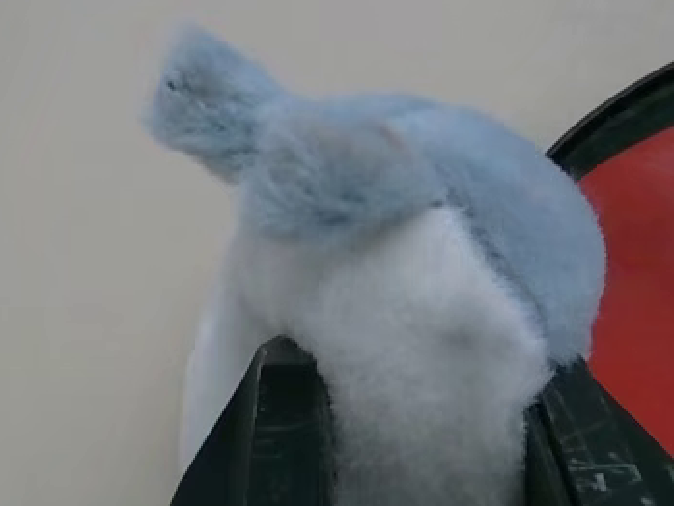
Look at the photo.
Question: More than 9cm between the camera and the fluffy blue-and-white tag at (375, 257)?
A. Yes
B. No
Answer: B

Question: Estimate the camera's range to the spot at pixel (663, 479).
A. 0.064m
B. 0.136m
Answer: A

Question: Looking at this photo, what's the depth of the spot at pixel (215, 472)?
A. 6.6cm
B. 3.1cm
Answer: A

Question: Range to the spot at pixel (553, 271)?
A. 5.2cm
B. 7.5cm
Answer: B

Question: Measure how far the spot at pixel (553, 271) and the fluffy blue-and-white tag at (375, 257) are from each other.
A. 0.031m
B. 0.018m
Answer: B

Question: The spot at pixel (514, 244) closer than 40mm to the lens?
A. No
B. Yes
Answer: A

